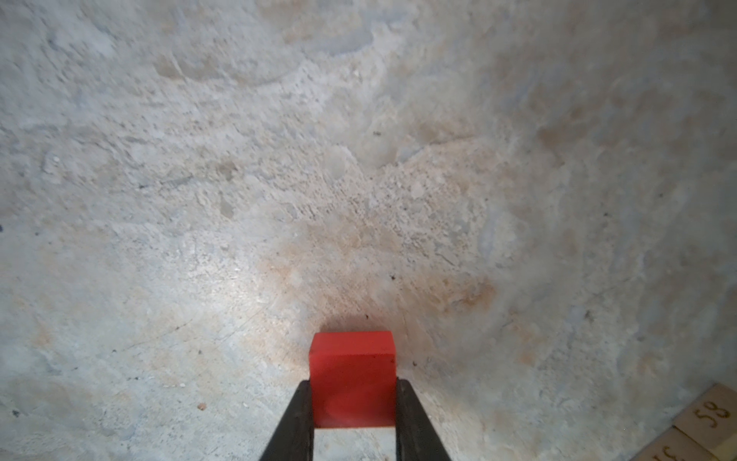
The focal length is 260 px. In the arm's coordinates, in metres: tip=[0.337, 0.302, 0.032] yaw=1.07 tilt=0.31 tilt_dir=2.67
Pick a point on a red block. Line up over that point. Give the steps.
Red block: pixel (353, 375)
Where the gripper would land: (352, 397)
Error right in the picture ≈ 0.000 m
Error up in the picture ≈ 0.012 m
Picture right, in the arm's axes = (cos(yaw), sin(yaw)) = (cos(1.07), sin(1.07)) = (0.480, 0.877)
Picture up, in the arm's axes = (-sin(yaw), cos(yaw)) = (-0.877, 0.480)
Move = error right × picture right + error up × picture up = 0.000 × (0.480, 0.877) + 0.012 × (-0.877, 0.480) = (-0.011, 0.006) m
Target = tip + move = (0.337, 0.302) + (-0.011, 0.006) = (0.326, 0.308) m
Distance to move = √((-0.011)² + 0.006²) = 0.013 m
Lined up to begin with (within 0.02 m)? 0.013 < 0.02, so yes
